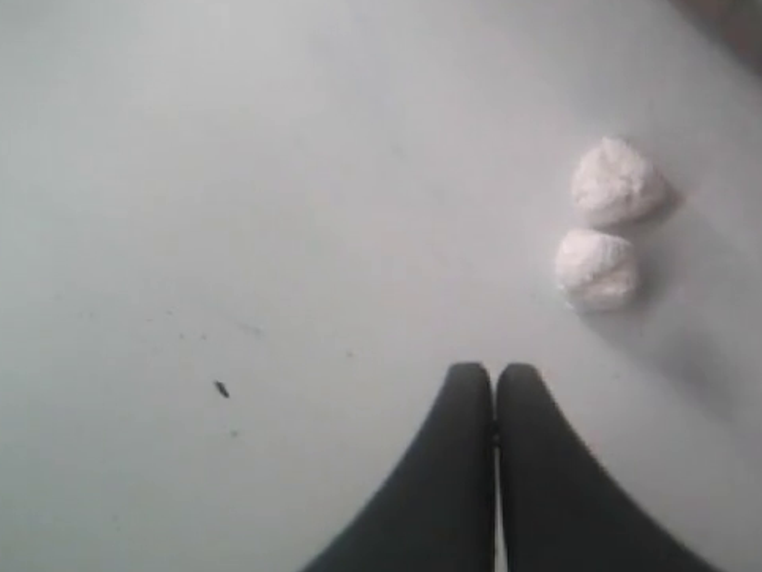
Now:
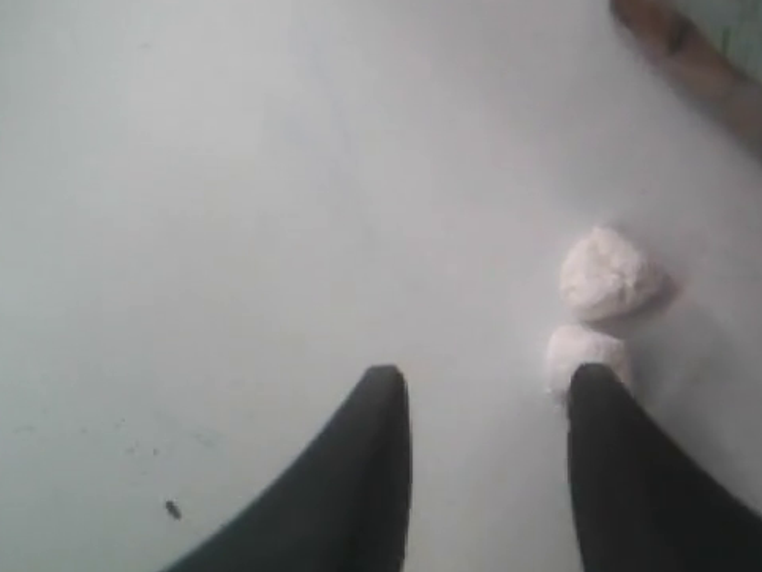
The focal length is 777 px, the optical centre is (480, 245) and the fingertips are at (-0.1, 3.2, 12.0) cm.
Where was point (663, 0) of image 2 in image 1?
out of view
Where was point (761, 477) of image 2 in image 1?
[756, 373]
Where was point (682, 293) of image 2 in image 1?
[684, 202]
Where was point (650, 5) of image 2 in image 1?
out of view
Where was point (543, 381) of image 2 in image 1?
[554, 279]
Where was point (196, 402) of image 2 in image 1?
[243, 295]
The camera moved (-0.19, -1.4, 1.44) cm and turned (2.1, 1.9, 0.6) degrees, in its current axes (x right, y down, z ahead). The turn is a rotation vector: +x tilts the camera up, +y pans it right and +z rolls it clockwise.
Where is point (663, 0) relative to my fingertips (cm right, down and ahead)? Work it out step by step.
In image 1: out of view, so can't triangulate
Estimated depth ≈ 15.7 cm
Right of the camera = (x - centre x) × depth / focal length = (663 - 480) × 15.7 / 777 = 3.7 cm
Down from the camera = (y - centre y) × depth / focal length = (0 - 245) × 15.7 / 777 = -5.0 cm
Offset = (right, down, depth) - fingertips = (3.7, -5.0, 15.7) - (-0.1, 3.2, 12.0) = (3.8, -8.2, 3.7) cm
Would closing now pinch that exact spot? no
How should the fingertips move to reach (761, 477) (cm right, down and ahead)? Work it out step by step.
In image 1: (756, 373)
Lens distortion: small
With the camera's turn undone = (756, 373) rotated by (-2.1, -1.9, -0.6) degrees = (730, 398)
Parallax in y = 398 - 477 = -79 px
Pixels from centre = 398 - 245 = 153 px
Depth = (focal length × move down - pixels from centre × move ahead) / parallax = (777 × (-1.4) - 153 × 1.44) / (-79) = (-1087.8 - 220.32) / (-79) = -1308.12 / (-79) = 16.6 cm
Right of the camera = (x - centre x) × depth / focal length = (761 - 480) × 16.6 / 777 = 6.0 cm
Down from the camera = (y - centre y) × depth / focal length = (477 - 245) × 16.6 / 777 = 5.0 cm
Offset = (right, down, depth) - fingertips = (6.0, 5.0, 16.6) - (-0.1, 3.2, 12.0) = (6.1, 1.8, 4.6) cm
Would closing now pinch that exact spot? no
